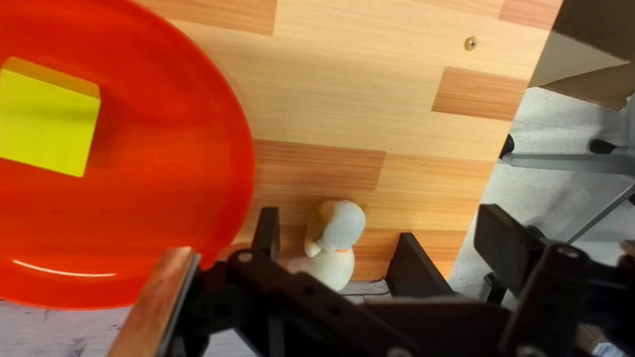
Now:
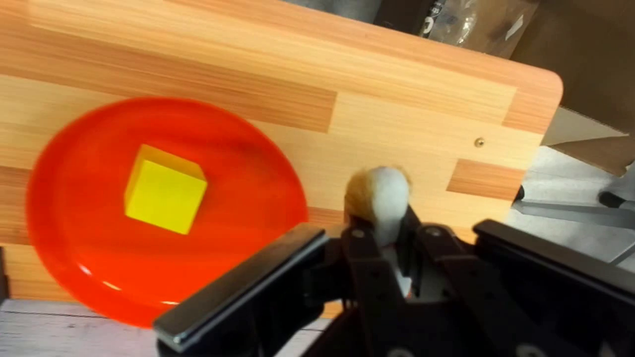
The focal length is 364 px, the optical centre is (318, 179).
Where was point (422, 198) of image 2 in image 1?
[403, 122]
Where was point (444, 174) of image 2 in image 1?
[428, 88]
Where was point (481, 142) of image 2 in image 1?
[473, 42]
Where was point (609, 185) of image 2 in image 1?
[600, 132]
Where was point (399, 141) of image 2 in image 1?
[368, 43]
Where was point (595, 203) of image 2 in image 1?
[586, 151]
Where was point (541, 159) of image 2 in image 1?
[531, 108]
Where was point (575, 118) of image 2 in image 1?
[571, 46]
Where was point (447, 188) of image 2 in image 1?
[433, 108]
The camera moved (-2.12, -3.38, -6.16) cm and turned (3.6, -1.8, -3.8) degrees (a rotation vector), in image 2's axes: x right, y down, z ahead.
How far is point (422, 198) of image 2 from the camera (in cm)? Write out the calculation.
Match in image 1: (403, 122)
Lens distortion: small
Corrected for the turn = (403, 122) rotated by (-3.6, 1.8, 3.8) degrees = (417, 151)
Disparity in y = 151 − 198 = -47 px
Pixels from centre = 151 − 179 = -28 px
Depth = (focal length × move down − pixels from centre × move ahead) ÷ disparity = (364 × (-3.38) − (-28) × (-6.16)) ÷ (-47) = (-1230.32 − 172.48) ÷ (-47) = -1402.8 ÷ (-47) = 29.8 cm
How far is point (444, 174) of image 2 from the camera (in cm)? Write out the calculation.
Match in image 1: (428, 88)
Lens distortion: small
Corrected for the turn = (428, 88) rotated by (-3.6, 1.8, 3.8) degrees = (444, 119)
Disparity in y = 119 − 174 = -55 px
Pixels from centre = 119 − 179 = -60 px
Depth = (focal length × move down − pixels from centre × move ahead) ÷ disparity = (364 × (-3.38) − (-60) × (-6.16)) ÷ (-55) = (-1230.32 − 369.6) ÷ (-55) = -1599.92 ÷ (-55) = 29.1 cm
